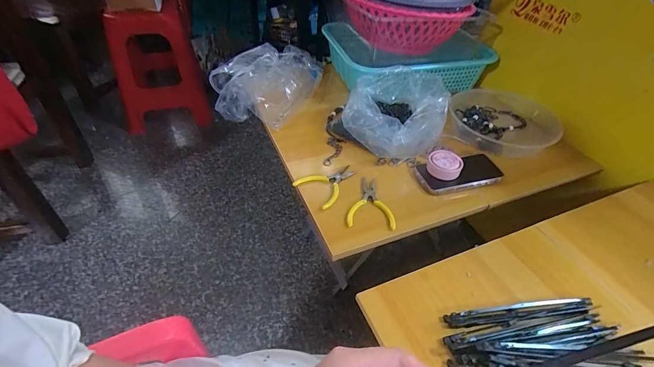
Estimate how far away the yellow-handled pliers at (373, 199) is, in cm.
57.6
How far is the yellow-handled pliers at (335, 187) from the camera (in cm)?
61.1
